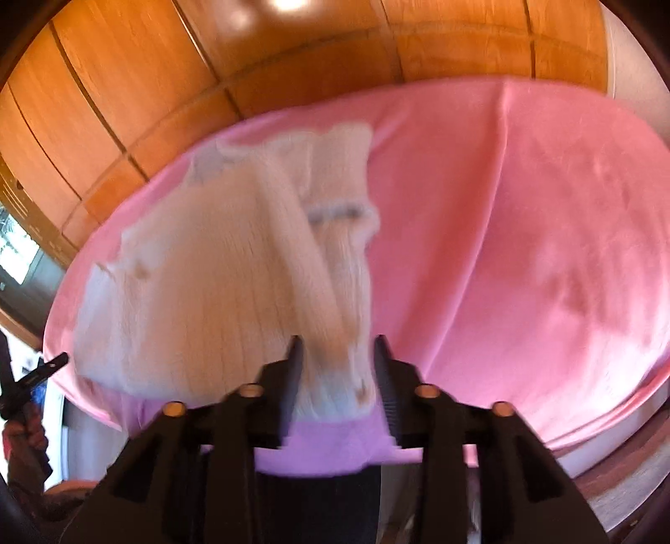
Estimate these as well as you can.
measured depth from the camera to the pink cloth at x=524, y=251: 16.6 cm
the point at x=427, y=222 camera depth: 21.5 cm
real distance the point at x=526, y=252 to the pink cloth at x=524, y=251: 0.2 cm
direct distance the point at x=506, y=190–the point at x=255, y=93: 57.5 cm
